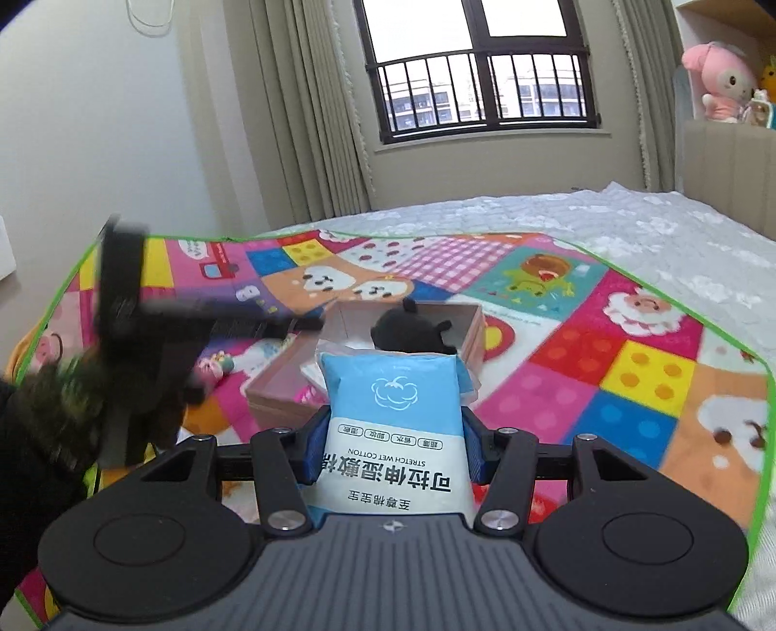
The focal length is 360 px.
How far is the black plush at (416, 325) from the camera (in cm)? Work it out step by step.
Real size ~ 8.4 cm
Endpoints: (375, 324), (451, 327)
Apparent size = sqrt((451 - 375)**2 + (327 - 324)**2) = 76 px
Depth = focal length * real size / apparent size = 360 * 8.4 / 76 = 39.8 cm
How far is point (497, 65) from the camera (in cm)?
164.0
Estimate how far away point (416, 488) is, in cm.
9.9
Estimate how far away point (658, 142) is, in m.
1.452
